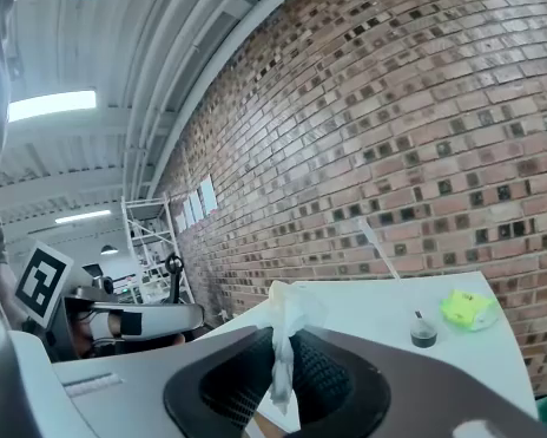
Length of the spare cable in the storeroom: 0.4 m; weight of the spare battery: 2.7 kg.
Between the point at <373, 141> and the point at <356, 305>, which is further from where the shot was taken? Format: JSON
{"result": "point at <373, 141>"}
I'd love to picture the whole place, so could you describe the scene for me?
This is an indoor space with a tall brick wall, a pale ceiling with pipes and bright lights, and a white table in front. On the table are a small dark round object and a bright yellow-green item, while a gripper in the foreground holds something thin and white. To the left there is some equipment with a black-and-white square marker, and a white metal frame stands farther back.
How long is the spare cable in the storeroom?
The spare cable is 0.4 m long.
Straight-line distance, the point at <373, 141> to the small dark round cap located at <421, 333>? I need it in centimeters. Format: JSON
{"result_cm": 61.6}
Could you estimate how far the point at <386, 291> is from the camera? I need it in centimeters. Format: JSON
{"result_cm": 49.9}
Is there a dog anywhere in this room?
No, there is no dog in view.
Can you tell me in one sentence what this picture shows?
A dark gripper holds a crumpled white tissue-like piece over a white table beside a brick wall.
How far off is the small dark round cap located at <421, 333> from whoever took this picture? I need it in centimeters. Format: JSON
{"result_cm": 22.5}
